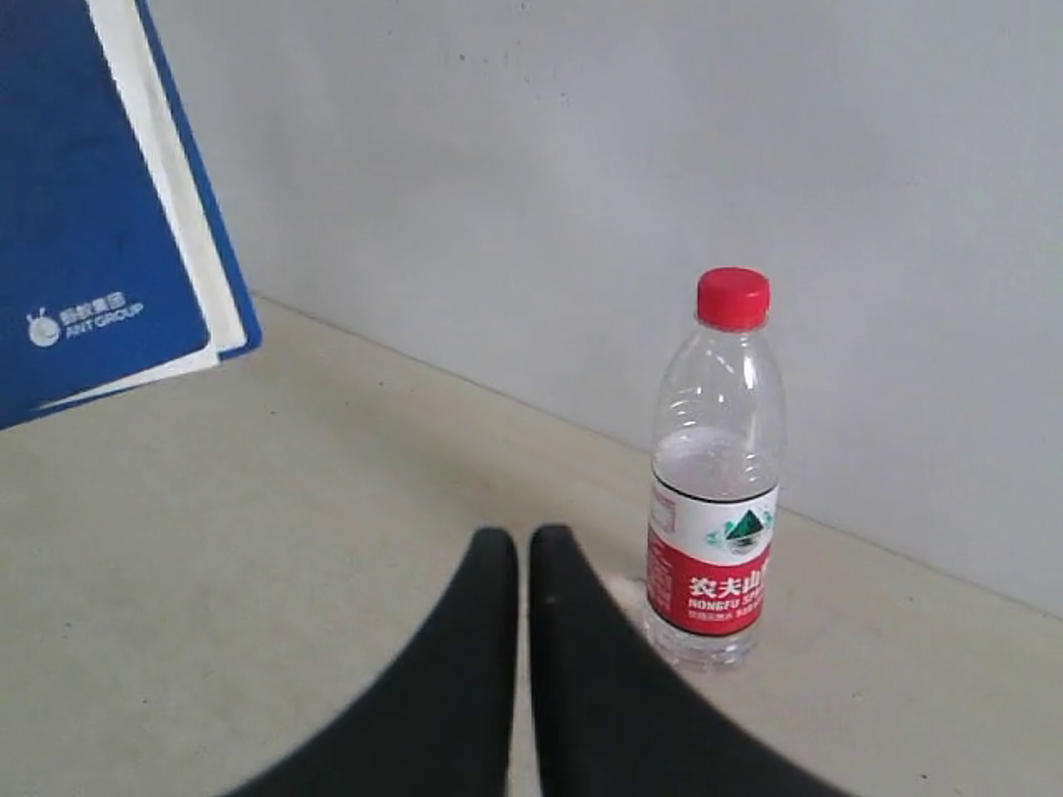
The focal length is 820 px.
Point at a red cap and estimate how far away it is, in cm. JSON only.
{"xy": [733, 294], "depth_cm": 37.3}
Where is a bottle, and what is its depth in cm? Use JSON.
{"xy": [721, 414], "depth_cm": 39.9}
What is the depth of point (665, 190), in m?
0.546
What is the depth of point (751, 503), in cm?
40.7
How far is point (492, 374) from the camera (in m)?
0.735
